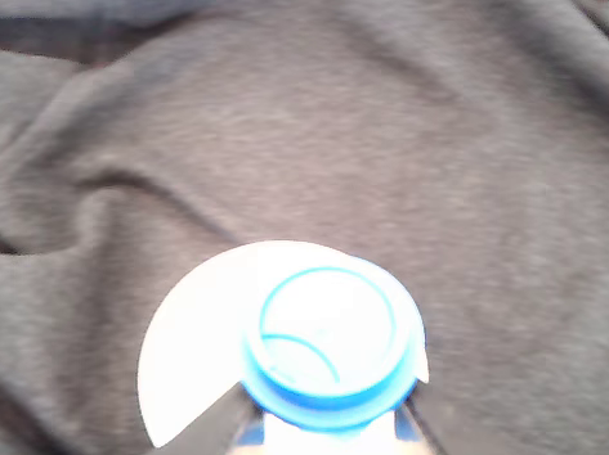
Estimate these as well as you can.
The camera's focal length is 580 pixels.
depth of the spot at pixel column 57, row 49
(in cm) ~31.5 centimeters
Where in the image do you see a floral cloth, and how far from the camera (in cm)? not visible
From where this photo was taken, how far away is the dark cloth @ column 402, row 130 in cm? ~30.0 centimeters
